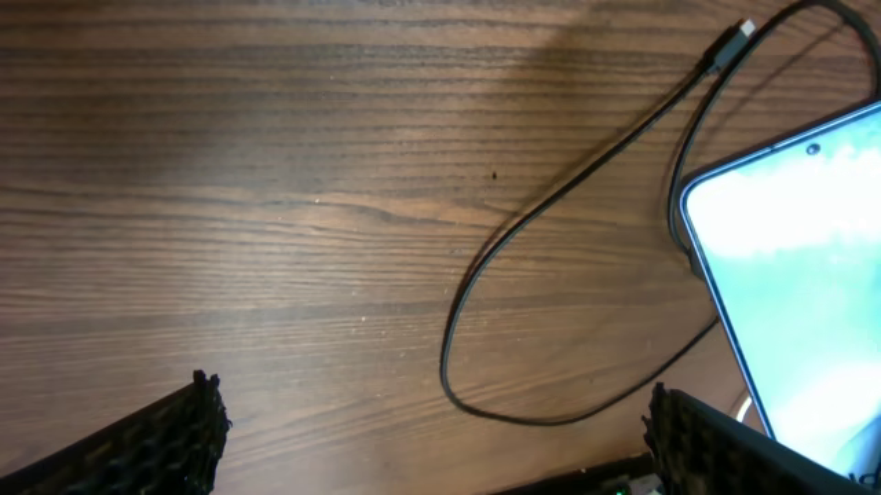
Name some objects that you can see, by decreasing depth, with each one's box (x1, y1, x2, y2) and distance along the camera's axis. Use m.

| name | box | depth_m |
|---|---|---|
| black USB cable | [439, 0, 881, 426] | 0.243 |
| smartphone | [680, 102, 881, 490] | 0.138 |

